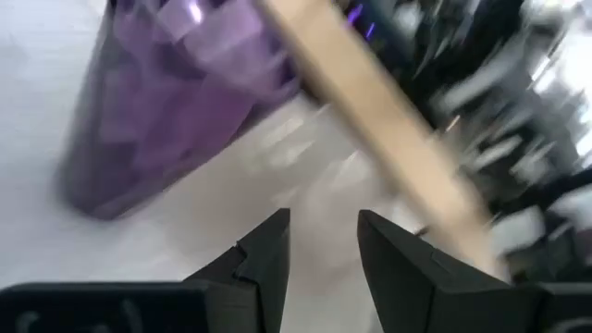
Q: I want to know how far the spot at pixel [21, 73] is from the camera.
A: It's about 19.3 cm away.
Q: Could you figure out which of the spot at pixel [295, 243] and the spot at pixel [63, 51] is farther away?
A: The spot at pixel [295, 243] is further.
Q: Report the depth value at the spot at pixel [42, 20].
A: 21.9 cm from the camera.
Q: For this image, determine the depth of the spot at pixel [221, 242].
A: 23.7 cm from the camera.
